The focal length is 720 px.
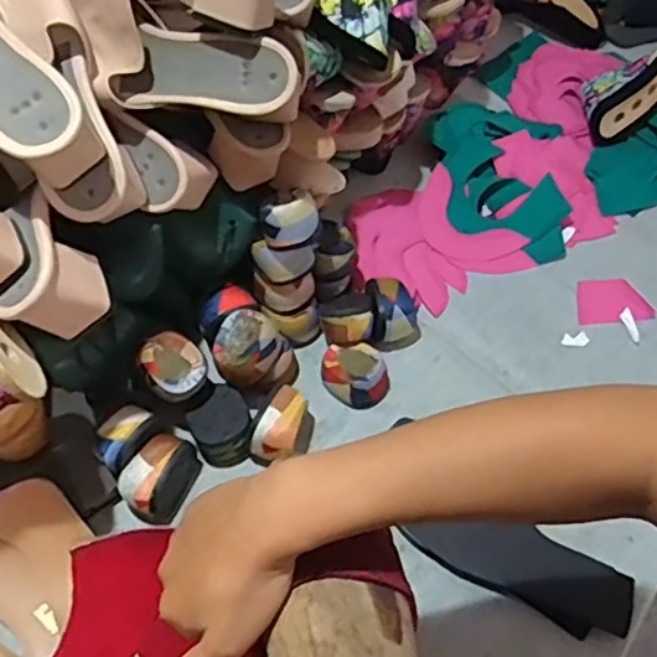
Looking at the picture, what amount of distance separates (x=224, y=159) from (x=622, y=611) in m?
0.48

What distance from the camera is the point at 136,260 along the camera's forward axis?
0.59m

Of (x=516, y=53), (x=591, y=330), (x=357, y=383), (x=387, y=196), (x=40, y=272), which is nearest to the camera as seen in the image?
(x=40, y=272)

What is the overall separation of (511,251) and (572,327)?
10.9cm

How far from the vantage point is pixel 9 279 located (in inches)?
18.86

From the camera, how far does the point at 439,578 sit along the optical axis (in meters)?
0.59

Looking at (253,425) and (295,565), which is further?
(253,425)

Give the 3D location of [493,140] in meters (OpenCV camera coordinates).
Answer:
(0.197, -0.224, 0.822)

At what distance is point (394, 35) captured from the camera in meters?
0.66

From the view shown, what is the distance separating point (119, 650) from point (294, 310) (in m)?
0.30

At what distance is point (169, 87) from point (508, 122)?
1.524 ft

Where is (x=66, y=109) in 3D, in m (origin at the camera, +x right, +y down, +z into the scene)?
(-0.160, -0.136, 0.448)

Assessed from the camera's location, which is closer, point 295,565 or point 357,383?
point 295,565

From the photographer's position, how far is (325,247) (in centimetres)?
68.6

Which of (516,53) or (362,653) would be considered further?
(516,53)

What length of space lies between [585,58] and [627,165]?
216 mm

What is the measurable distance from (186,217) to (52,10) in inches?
7.43

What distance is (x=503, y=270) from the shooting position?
759 mm

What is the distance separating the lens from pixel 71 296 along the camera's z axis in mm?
488

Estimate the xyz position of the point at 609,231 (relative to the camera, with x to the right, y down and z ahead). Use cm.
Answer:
(32.0, -11.1, 78.4)

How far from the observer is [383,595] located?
1.299 feet

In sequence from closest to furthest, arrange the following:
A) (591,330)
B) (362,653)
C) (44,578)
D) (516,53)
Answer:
(362,653), (44,578), (591,330), (516,53)

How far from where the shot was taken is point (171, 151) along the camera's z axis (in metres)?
0.55
